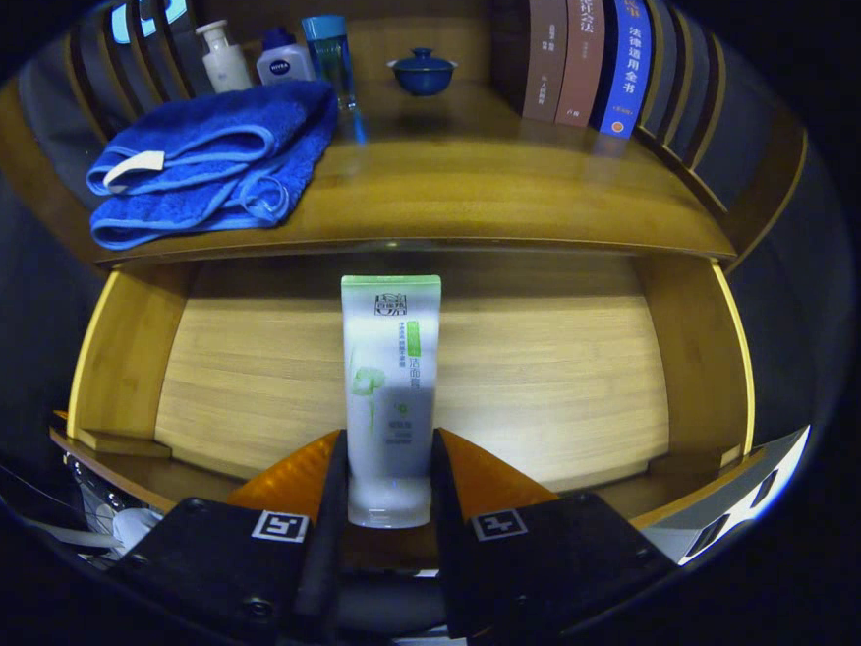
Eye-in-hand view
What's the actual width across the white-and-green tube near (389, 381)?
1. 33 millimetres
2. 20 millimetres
1
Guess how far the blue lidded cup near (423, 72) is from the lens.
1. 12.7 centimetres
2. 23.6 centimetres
2
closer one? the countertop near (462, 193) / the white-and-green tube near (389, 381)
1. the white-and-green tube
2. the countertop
1
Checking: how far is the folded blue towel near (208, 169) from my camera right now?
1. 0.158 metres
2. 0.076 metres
1
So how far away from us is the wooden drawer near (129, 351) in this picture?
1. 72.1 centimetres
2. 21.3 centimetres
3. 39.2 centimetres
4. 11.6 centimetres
2
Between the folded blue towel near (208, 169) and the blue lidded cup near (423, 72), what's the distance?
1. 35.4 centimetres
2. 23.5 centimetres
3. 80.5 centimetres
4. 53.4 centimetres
2
